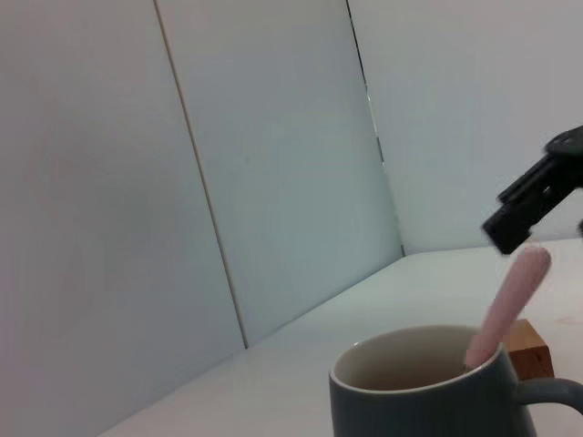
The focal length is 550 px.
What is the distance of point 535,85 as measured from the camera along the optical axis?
0.70 meters

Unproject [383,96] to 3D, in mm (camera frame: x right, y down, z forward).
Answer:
(149, -189, 841)

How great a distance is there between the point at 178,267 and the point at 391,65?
460 mm

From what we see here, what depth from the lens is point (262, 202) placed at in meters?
0.66

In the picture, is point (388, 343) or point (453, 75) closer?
point (388, 343)

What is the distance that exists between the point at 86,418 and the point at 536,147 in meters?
0.61

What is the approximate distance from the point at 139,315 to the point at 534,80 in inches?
21.65

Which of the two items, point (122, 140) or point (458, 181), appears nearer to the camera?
point (122, 140)

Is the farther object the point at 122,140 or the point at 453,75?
the point at 453,75

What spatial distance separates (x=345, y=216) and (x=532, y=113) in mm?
273

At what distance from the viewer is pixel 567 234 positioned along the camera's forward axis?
72.3cm

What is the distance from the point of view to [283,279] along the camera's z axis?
677mm

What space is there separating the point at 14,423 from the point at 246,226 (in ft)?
0.99

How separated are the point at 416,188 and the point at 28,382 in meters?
0.59

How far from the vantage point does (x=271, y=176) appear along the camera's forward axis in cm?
68.1

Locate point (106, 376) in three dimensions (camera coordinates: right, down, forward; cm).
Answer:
(-15.9, 13.8, 49.6)

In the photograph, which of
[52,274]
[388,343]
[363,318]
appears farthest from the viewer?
[363,318]

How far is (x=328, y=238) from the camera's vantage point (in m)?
0.75

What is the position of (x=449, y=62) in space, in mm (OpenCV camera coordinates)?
(224, -217, 765)

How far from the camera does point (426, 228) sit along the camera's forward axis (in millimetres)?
851

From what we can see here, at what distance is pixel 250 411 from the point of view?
457mm

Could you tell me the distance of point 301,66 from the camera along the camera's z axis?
2.439ft

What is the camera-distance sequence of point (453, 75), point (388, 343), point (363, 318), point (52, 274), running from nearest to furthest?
point (388, 343) < point (52, 274) < point (363, 318) < point (453, 75)
